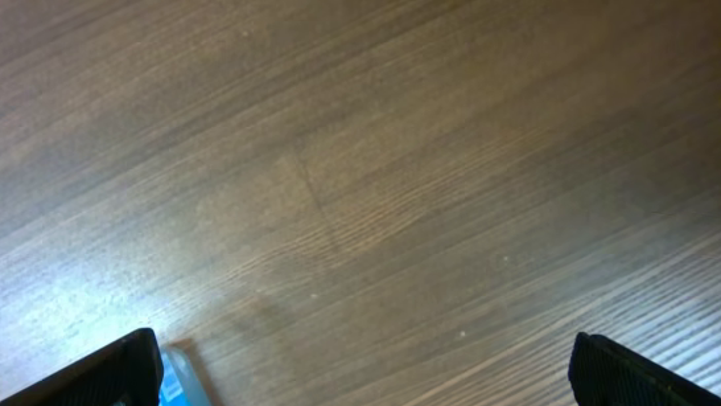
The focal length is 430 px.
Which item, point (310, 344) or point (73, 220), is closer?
point (310, 344)

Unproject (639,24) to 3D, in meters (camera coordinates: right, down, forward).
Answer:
(0.227, -0.145, 0.334)

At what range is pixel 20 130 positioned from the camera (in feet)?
1.22

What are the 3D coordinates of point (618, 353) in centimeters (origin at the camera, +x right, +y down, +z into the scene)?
(4.9, 2.8, 7.9)

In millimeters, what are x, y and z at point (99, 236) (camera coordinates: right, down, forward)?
(-214, 27, 359)

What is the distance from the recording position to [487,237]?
1.089 feet

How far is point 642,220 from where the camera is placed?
0.32m

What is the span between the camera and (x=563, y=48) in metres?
0.34

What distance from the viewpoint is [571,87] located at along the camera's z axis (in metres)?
0.34

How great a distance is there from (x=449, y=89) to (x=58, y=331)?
0.37 m

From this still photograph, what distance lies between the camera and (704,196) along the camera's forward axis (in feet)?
1.05

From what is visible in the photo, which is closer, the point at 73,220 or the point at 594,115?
the point at 594,115

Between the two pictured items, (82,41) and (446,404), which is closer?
(446,404)

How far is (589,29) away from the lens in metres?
0.34

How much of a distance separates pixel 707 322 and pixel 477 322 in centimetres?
17.4

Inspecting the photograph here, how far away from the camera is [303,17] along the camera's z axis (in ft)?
1.17

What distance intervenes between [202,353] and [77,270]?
0.12 metres

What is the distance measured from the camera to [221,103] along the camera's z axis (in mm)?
358

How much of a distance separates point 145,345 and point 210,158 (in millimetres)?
284

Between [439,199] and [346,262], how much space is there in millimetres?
88

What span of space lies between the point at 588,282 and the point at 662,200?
87 millimetres
